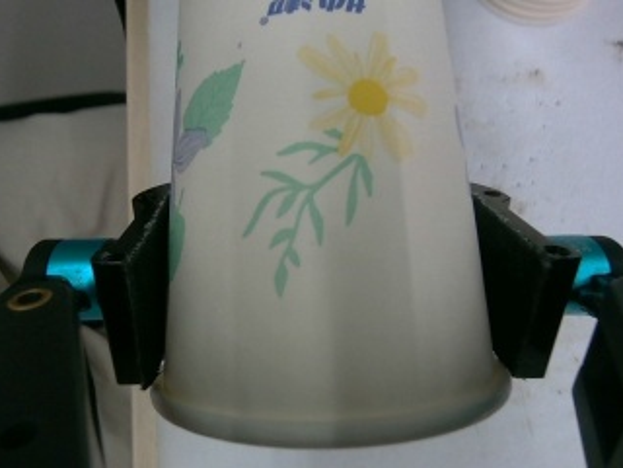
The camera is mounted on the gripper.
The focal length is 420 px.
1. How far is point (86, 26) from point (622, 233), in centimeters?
Roughly 115.5 centimeters.
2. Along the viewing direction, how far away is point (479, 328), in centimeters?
Roughly 7.3 centimeters.
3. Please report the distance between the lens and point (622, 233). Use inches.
About 8.5 inches.
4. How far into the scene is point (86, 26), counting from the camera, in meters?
About 0.986 meters from the camera.
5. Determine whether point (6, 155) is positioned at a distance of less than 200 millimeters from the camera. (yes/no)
No
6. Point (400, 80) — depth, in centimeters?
Maybe 7.3 centimeters.
